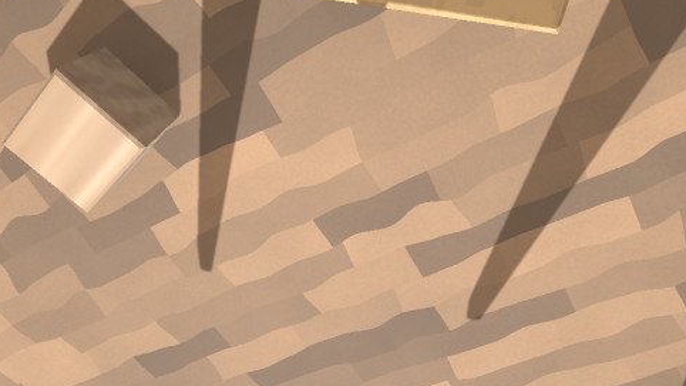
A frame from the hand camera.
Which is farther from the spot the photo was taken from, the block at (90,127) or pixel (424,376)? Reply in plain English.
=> Pixel (424,376) is further away.
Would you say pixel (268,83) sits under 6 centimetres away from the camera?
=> no
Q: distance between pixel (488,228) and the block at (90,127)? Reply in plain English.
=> About 9.9 centimetres apart.
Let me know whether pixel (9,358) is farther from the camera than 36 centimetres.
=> no
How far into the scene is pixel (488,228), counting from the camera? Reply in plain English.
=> 14.2 centimetres, roughly.
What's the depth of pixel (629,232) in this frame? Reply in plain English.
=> Around 14.0 centimetres.
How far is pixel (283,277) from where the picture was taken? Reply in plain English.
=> It's about 15.3 centimetres away.
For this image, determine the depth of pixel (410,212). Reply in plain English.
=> 14.1 centimetres from the camera.
